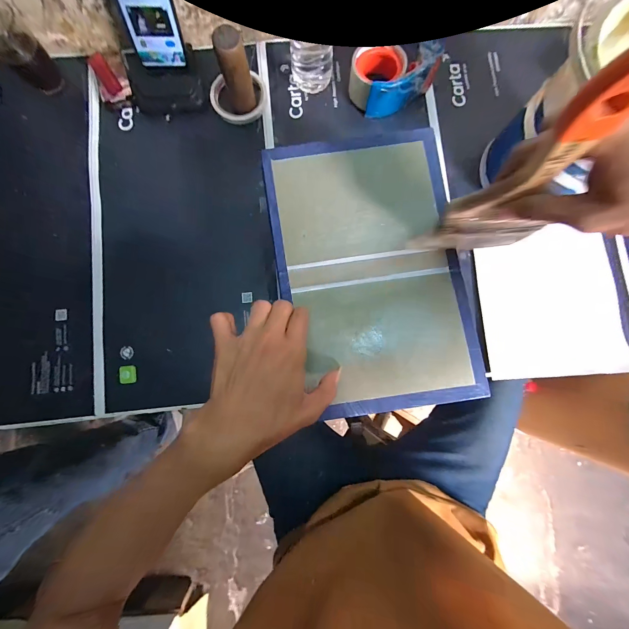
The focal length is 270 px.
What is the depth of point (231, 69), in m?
0.404
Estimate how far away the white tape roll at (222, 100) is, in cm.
47.6
